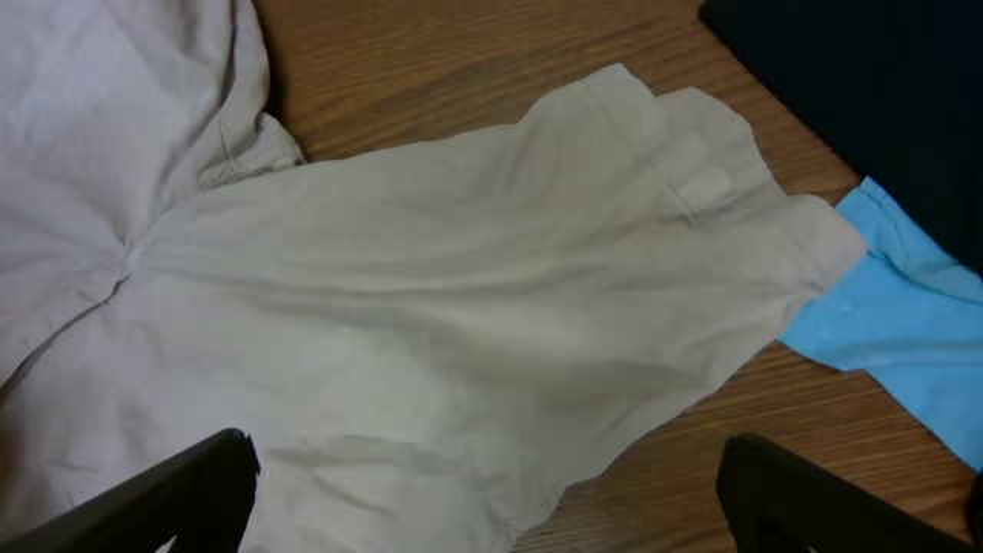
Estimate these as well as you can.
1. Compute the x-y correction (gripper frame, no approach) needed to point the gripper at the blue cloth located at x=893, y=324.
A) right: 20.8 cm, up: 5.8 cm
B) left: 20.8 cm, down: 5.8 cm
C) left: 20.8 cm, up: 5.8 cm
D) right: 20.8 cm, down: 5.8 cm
D
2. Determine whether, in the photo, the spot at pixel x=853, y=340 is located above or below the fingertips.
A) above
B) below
A
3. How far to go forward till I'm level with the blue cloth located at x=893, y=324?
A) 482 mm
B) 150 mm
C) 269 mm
B
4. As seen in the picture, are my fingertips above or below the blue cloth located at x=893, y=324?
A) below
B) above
A
